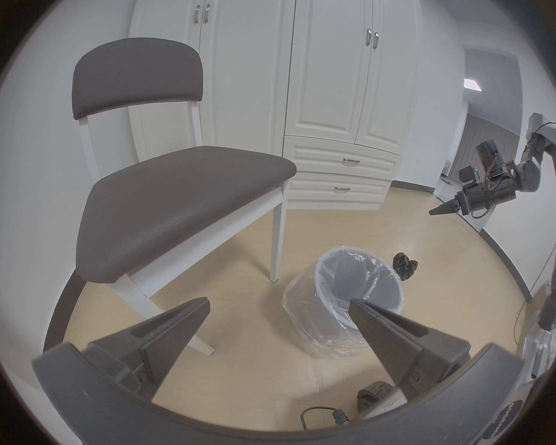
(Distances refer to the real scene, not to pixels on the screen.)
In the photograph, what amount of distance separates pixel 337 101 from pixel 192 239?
0.85 meters

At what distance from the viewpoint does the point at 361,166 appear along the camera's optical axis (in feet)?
2.71

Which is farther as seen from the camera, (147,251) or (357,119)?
(357,119)

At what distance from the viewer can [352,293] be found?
0.38 m

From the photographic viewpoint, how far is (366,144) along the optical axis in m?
0.76

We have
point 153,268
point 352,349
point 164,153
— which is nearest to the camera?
point 153,268

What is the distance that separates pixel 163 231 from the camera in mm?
126

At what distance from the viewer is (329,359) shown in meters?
0.35

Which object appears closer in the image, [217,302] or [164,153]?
[217,302]

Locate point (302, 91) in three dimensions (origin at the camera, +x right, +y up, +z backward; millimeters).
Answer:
(114, 601, -573)

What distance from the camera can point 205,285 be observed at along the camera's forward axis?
20.51 inches

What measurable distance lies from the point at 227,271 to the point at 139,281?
0.47m

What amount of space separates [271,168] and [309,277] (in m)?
0.24

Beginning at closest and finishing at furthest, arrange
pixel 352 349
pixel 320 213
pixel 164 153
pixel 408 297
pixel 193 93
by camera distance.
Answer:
pixel 352 349, pixel 193 93, pixel 408 297, pixel 164 153, pixel 320 213

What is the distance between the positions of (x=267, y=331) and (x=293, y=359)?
117 millimetres

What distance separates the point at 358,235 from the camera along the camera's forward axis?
2.708 feet

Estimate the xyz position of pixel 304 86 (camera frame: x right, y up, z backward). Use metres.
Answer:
(0.121, 0.620, -0.559)

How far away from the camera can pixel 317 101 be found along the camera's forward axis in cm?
60.7

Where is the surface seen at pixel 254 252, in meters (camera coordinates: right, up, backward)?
(-0.105, -0.134, -0.676)

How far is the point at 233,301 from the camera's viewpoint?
19.12 inches

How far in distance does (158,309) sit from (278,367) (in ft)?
1.22

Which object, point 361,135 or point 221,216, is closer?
point 221,216

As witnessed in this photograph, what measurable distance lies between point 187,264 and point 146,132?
820 mm
